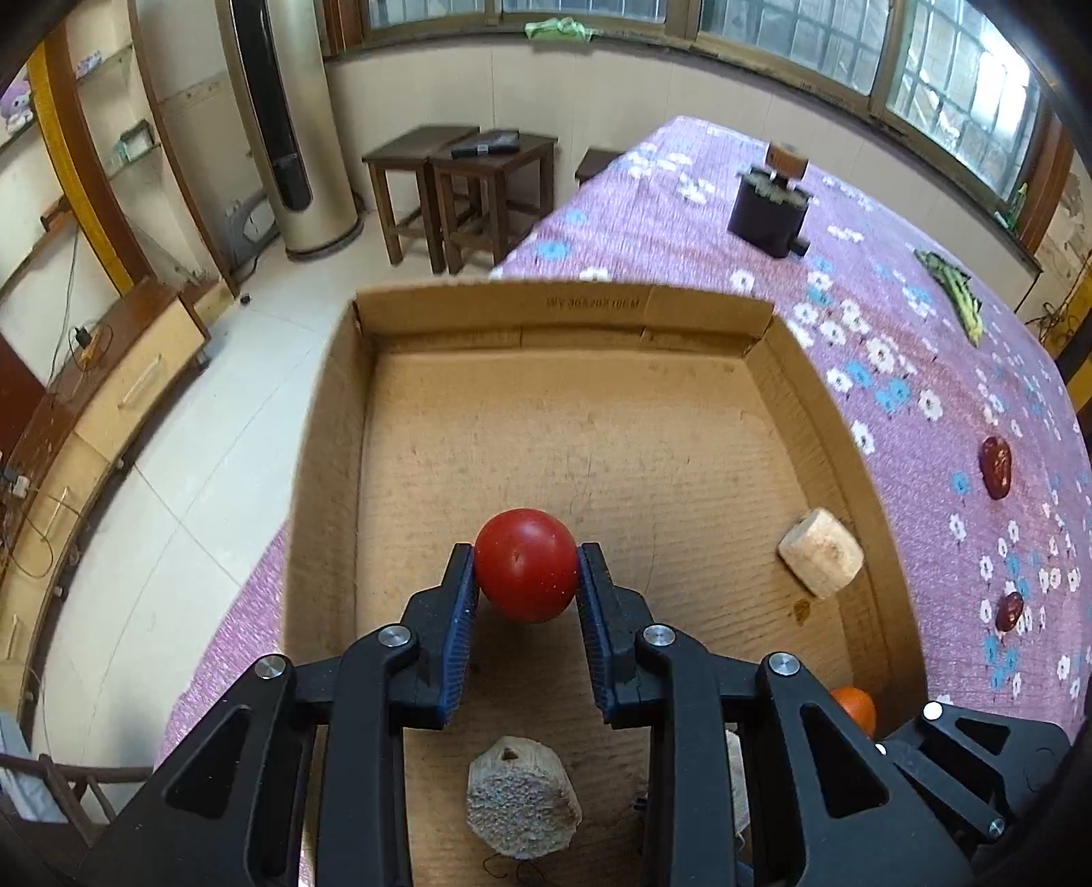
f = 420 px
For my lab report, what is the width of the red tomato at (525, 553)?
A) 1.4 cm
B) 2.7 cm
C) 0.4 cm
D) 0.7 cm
B) 2.7 cm
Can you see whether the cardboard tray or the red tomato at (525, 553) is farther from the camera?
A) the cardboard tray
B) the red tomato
A) the cardboard tray
